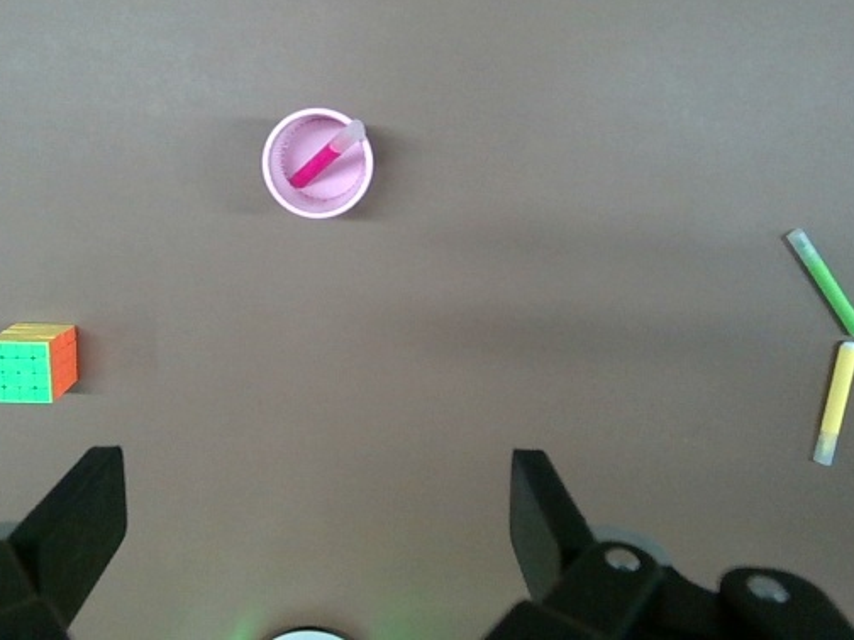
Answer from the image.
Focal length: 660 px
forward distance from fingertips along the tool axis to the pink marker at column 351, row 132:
39.2 cm.
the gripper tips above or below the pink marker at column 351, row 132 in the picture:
Below.
